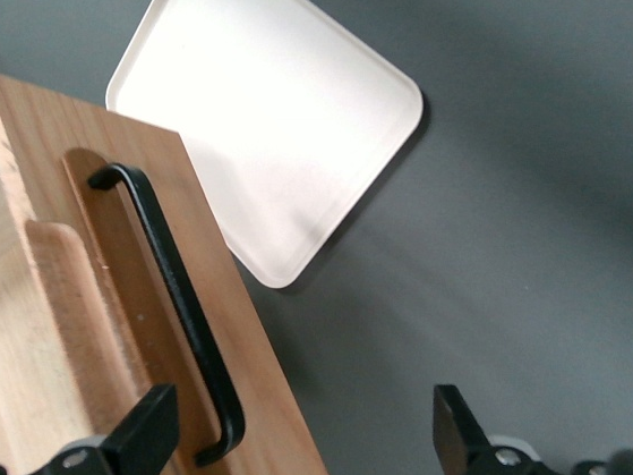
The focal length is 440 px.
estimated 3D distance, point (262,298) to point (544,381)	12.0 inches
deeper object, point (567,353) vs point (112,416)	point (567,353)
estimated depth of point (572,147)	14.7 inches
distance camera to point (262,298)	20.3 inches
